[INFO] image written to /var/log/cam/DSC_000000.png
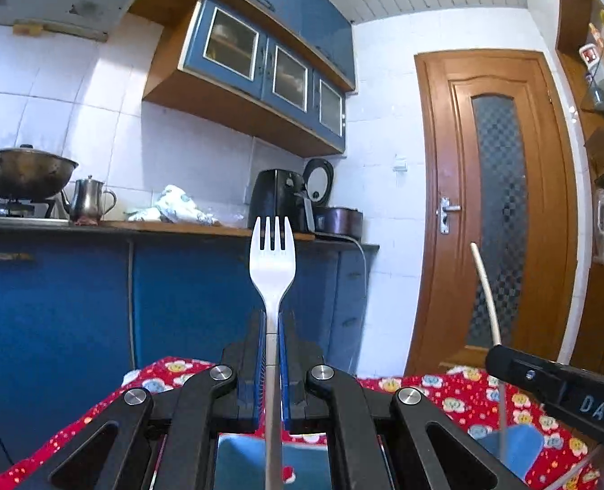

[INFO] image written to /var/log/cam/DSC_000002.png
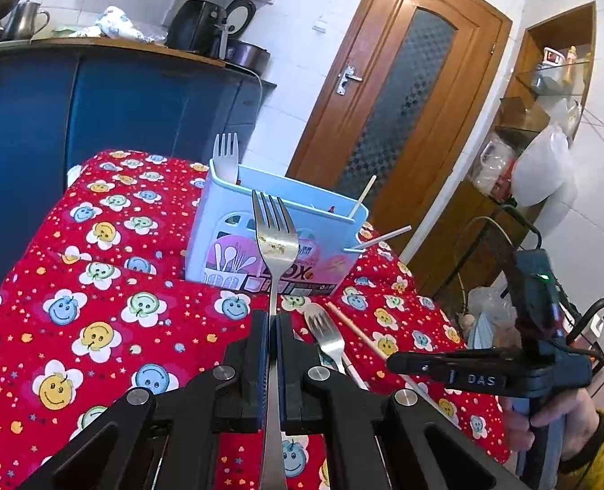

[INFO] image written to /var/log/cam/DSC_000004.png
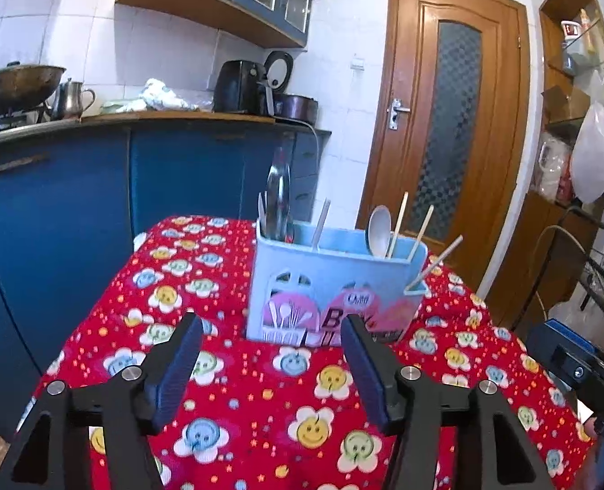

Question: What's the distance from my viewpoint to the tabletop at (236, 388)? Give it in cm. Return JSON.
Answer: {"value_cm": 20.9}

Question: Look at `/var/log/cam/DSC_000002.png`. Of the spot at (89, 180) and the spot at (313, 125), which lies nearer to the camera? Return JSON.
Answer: {"value": "spot at (89, 180)"}

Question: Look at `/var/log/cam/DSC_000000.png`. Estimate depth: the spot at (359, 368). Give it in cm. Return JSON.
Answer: {"value_cm": 149.4}

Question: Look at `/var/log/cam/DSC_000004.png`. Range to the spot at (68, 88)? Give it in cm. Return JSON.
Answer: {"value_cm": 55.0}

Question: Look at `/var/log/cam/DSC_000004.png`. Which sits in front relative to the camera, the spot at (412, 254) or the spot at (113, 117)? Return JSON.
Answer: {"value": "spot at (412, 254)"}

